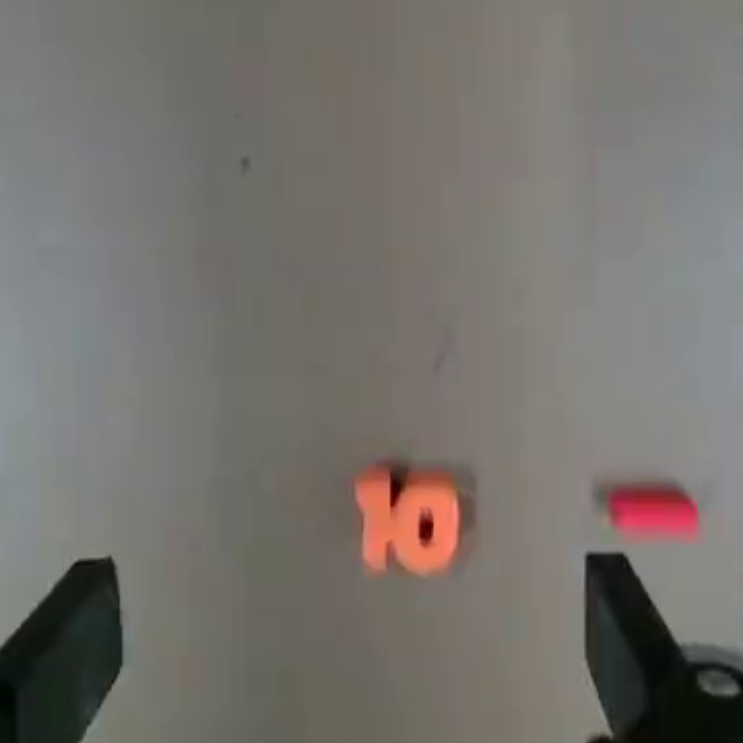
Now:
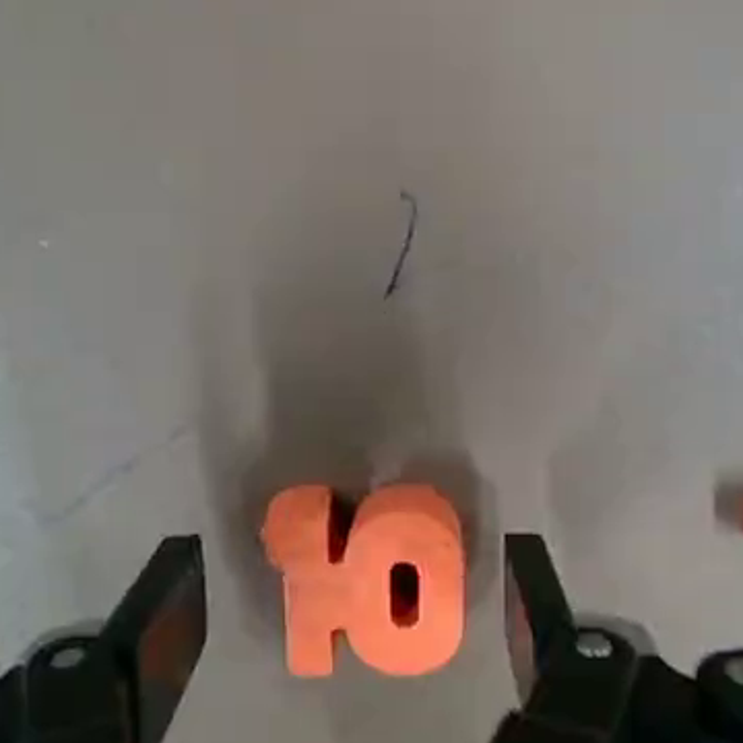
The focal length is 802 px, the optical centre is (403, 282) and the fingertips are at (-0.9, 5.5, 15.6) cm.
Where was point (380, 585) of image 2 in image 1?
[415, 523]
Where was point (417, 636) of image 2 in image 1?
[431, 549]
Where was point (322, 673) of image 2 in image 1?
[381, 563]
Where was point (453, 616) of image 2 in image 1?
[450, 541]
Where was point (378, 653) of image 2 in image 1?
[410, 556]
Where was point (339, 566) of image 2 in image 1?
[395, 513]
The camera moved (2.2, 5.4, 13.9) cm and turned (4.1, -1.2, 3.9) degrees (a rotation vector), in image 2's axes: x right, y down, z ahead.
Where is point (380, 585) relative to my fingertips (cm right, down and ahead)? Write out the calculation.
Match in image 1: (415, 523)
Lens distortion: small
With the camera's turn undone = (415, 523) rotated by (-4.1, 1.2, -3.9) degrees = (451, 585)
Disparity in x = 451 - 380 = 71 px
Pixels from centre = 451 - 403 = 48 px
Depth = (focal length * move right - pixels from centre * move ahead) / disparity = (802 * 2.2 - 48 * 13.9) / 71 = (1764.4 - 667.2) / 71 = 1097.2 / 71 = 15.5 cm
Right of the camera = (x - centre x) * depth / focal length = (380 - 403) * 15.5 / 802 = -0.4 cm
Down from the camera = (y - centre y) * depth / focal length = (585 - 282) * 15.5 / 802 = 5.9 cm
From the fingertips = (right, down, depth) - fingertips = (-0.4, 5.9, 15.5) - (-0.9, 5.5, 15.6) = (0.5, 0.4, -0.1) cm
Between the fingers? yes
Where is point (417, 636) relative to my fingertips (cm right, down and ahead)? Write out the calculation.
Match in image 1: (431, 549)
Lens distortion: small
With the camera's turn undone = (431, 549) rotated by (-4.1, 1.2, -3.9) degrees = (469, 612)
Disparity in x = 469 - 417 = 52 px
Pixels from centre = 469 - 403 = 66 px
Depth = (focal length * move right - pixels from centre * move ahead) / disparity = (802 * 2.2 - 66 * 13.9) / 52 = (1764.4 - 917.4) / 52 = 847 / 52 = 16.3 cm
Right of the camera = (x - centre x) * depth / focal length = (417 - 403) * 16.3 / 802 = 0.3 cm
Down from the camera = (y - centre y) * depth / focal length = (636 - 282) * 16.3 / 802 = 7.2 cm
From the fingertips = (right, down, depth) - fingertips = (0.3, 7.2, 16.3) - (-0.9, 5.5, 15.6) = (1.2, 1.7, 0.7) cm
Between the fingers? no
